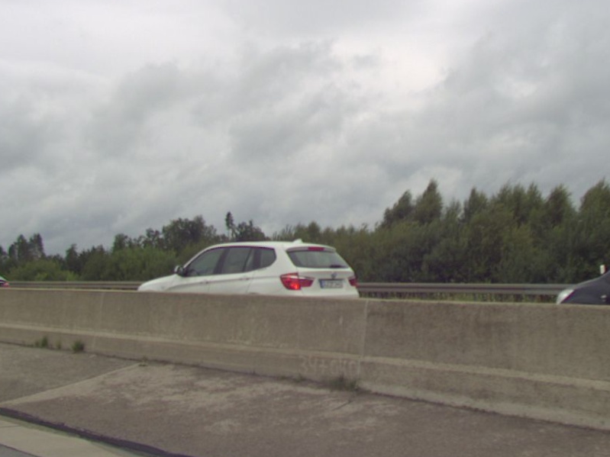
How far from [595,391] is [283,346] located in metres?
3.61

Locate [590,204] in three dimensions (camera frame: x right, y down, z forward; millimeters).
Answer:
(19649, -1571, 51976)

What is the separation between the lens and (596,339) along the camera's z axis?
19.5 ft

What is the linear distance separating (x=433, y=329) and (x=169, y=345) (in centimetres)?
401

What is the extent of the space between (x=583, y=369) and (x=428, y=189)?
206ft

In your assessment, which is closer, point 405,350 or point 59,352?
point 405,350

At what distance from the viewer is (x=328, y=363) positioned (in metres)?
7.85

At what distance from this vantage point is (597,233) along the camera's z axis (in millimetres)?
44454

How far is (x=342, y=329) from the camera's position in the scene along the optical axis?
25.8ft

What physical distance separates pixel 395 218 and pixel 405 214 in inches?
39.3

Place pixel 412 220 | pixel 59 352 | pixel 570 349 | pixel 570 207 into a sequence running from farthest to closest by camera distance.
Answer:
pixel 412 220 → pixel 570 207 → pixel 59 352 → pixel 570 349

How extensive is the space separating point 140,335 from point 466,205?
59236 millimetres

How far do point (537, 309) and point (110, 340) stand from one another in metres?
6.45

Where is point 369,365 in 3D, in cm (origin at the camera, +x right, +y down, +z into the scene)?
(66, 134, 753)

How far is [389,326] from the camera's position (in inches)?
294

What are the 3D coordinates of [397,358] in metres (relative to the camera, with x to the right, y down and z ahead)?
(0.90, 1.22, 7.30)

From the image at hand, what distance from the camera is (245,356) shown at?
8.76 m

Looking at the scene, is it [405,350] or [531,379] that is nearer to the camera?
[531,379]

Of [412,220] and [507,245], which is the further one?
[412,220]

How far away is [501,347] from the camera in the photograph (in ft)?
21.4

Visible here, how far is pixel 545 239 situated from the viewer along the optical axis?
173ft

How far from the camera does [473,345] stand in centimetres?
674

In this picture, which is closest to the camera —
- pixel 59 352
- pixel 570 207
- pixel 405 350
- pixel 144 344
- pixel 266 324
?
pixel 405 350
